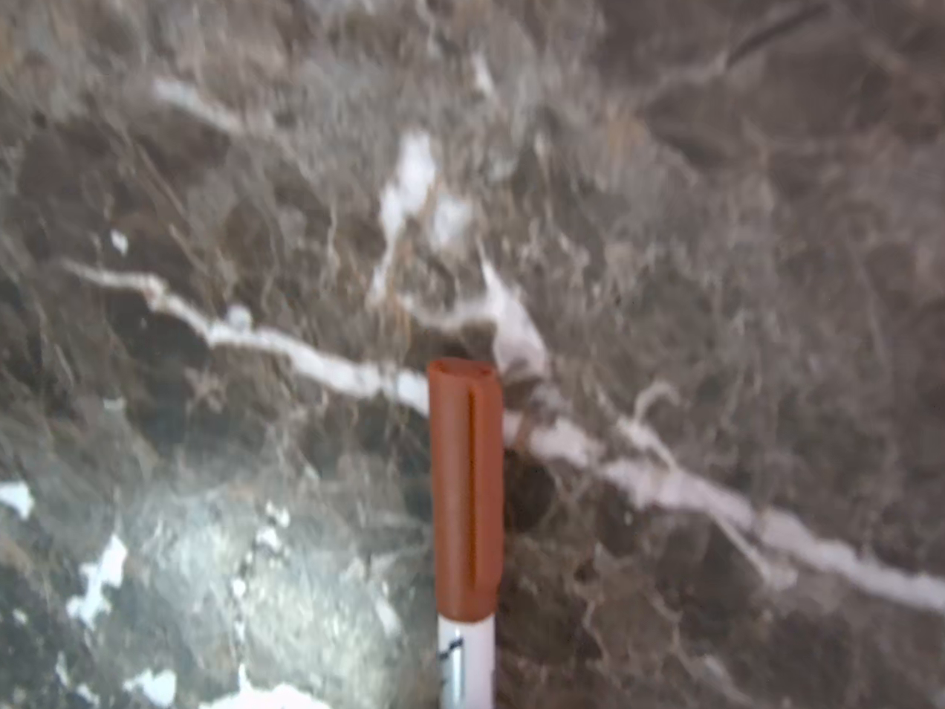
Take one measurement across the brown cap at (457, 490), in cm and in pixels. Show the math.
Real span ≈ 1.2 cm
Edges: (432, 491), (503, 489)
Span in pixels = √((503 − 432)² + (491 − 489)²) = 71 px
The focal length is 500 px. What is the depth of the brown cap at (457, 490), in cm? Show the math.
Depth = focal length × real span / span in pixels = 500 × 1.2 / 71 = 8.5 cm
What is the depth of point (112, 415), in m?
0.099
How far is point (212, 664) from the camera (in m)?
0.103
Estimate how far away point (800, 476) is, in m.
0.086
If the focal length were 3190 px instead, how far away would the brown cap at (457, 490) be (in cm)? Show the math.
Depth = focal length × real span / span in pixels = 3190 × 1.2 / 71 = 53.9 cm
